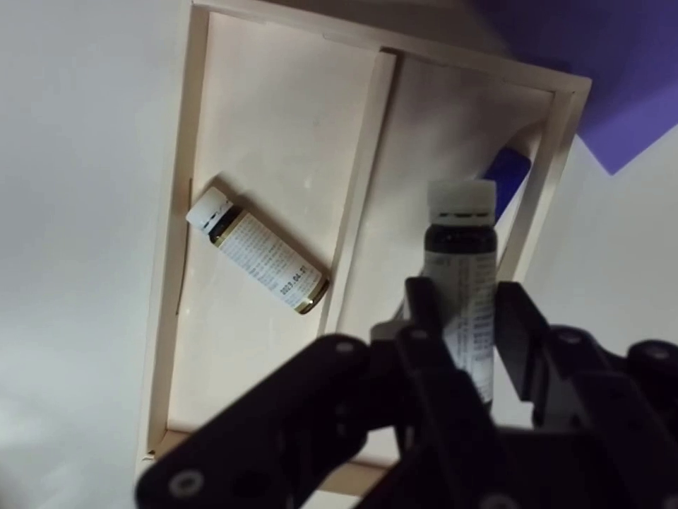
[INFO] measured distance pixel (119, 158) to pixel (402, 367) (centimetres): 21.4
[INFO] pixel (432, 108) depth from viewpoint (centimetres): 25.1
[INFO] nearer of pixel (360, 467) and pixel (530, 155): pixel (530, 155)
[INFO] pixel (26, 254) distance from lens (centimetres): 29.4
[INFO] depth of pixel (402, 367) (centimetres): 11.5
